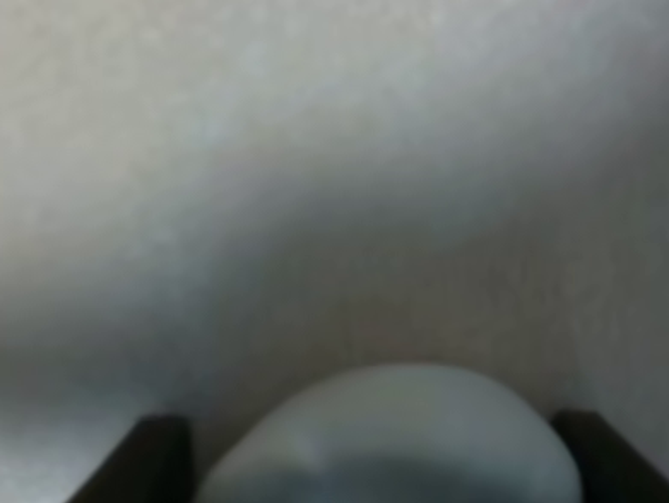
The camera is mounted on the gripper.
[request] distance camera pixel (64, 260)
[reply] I'd say 11.9cm.
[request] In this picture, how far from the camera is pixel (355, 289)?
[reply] 11.9cm.
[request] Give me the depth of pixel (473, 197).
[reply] I'd estimate 11.6cm.
